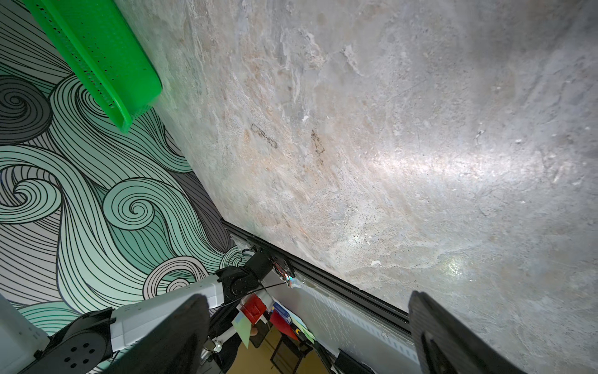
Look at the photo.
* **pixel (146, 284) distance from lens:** 66.3 cm
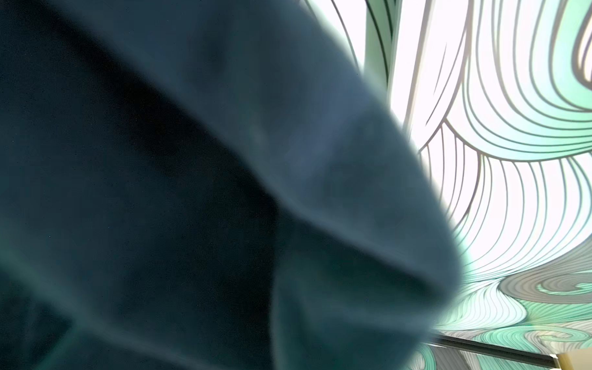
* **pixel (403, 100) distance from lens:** 19.5 cm
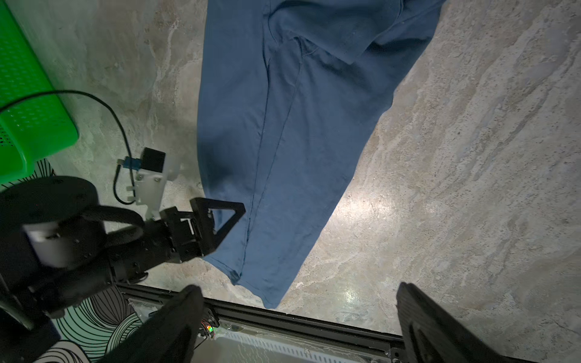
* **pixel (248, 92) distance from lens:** 26.7 cm
